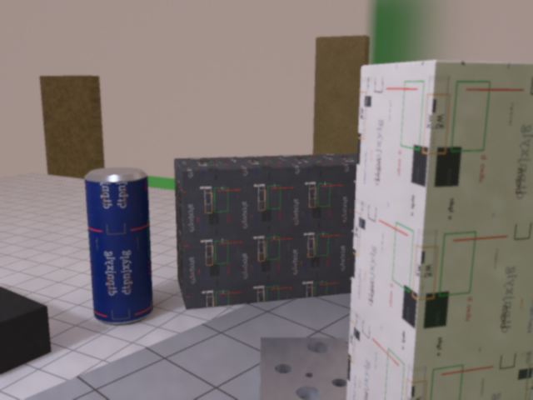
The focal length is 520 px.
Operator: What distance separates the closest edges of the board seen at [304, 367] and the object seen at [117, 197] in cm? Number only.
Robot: 12
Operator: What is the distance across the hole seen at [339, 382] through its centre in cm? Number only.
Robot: 1
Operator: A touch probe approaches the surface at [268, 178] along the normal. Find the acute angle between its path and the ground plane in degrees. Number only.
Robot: 0
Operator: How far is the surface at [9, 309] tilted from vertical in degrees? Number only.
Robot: 90
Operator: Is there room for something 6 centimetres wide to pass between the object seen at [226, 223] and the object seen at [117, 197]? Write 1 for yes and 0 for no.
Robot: 0
